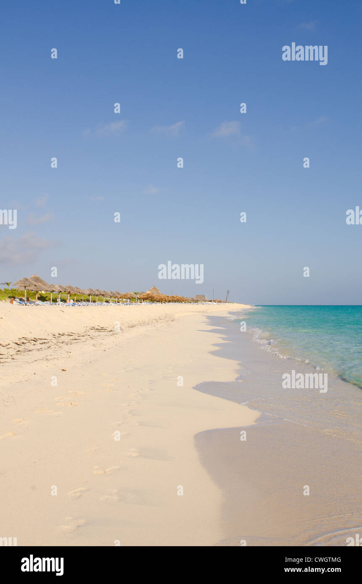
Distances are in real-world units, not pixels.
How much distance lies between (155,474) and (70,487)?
1.01 meters

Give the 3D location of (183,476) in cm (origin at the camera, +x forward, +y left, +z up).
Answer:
(404, -4, -232)

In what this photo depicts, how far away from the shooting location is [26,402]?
6.41 meters

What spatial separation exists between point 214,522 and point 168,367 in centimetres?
761

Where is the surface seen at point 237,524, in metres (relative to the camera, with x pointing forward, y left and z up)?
(3.13, -0.55, -2.27)

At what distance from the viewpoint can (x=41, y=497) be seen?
340 cm

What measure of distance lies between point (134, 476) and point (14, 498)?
131cm

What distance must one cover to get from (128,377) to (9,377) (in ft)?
9.93

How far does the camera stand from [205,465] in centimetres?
440

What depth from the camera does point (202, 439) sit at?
5.29m

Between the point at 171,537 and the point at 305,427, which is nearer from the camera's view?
the point at 171,537

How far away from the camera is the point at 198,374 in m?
10.1

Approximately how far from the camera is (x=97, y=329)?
22.3 m

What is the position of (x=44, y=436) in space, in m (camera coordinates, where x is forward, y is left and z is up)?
(4.88, 2.07, -2.19)

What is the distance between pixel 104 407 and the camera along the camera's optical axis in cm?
639

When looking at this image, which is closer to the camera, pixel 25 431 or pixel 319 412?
pixel 25 431

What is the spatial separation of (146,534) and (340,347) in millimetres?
18213

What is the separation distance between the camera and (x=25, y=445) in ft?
14.9

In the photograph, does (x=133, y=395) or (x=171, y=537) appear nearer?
(x=171, y=537)

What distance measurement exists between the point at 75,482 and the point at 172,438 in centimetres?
187

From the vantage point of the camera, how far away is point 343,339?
22.9 metres
